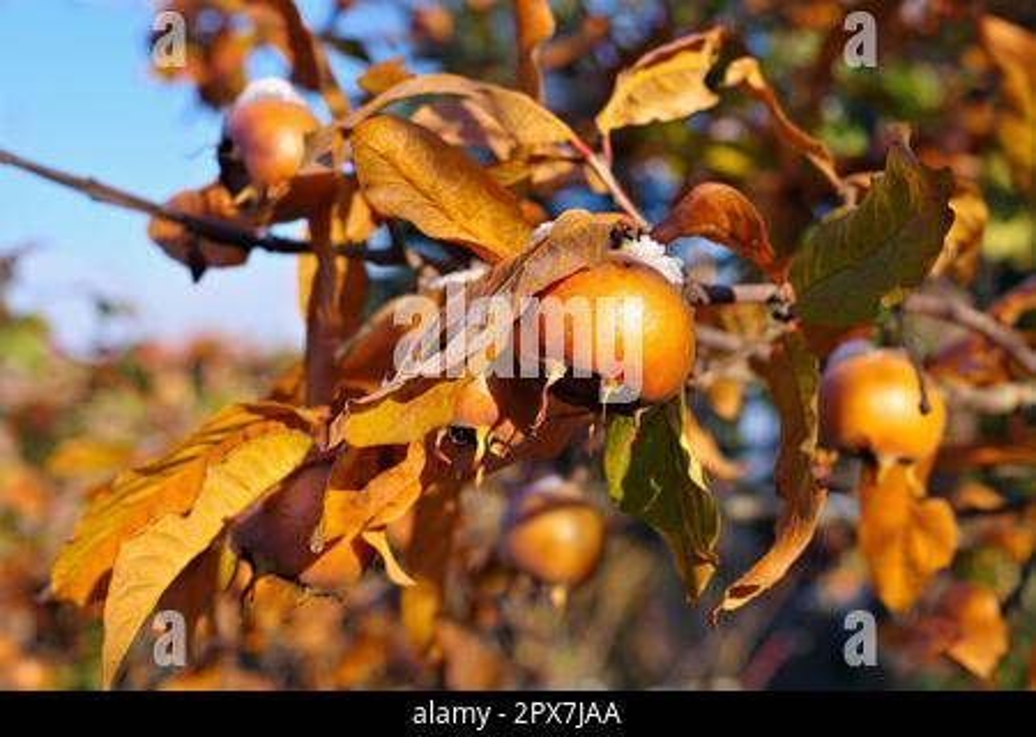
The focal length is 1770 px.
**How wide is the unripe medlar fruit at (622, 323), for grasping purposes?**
Somewhere near 35mm.

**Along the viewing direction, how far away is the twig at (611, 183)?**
461mm or so.

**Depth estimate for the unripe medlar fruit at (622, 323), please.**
Looks like 375mm.

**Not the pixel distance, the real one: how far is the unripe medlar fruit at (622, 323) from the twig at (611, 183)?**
95mm

